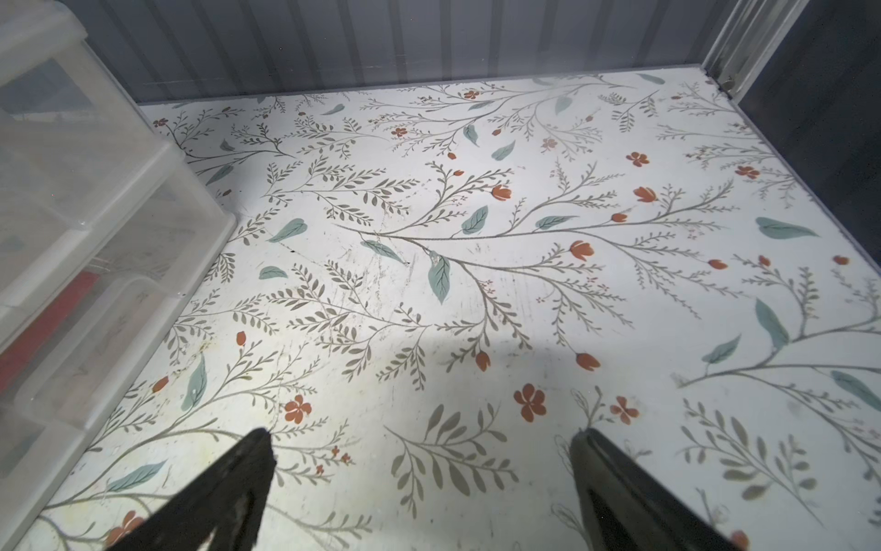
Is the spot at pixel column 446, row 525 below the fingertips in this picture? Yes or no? Yes.
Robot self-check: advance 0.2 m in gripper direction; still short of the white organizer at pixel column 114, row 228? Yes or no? No.
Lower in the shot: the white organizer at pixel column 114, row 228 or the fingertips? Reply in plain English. In the shot, the fingertips appear lower than the white organizer at pixel column 114, row 228.
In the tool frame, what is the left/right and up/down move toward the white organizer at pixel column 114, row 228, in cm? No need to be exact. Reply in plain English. To line the gripper up with the white organizer at pixel column 114, row 228 in its own frame, it should move 18 cm left and 3 cm up.
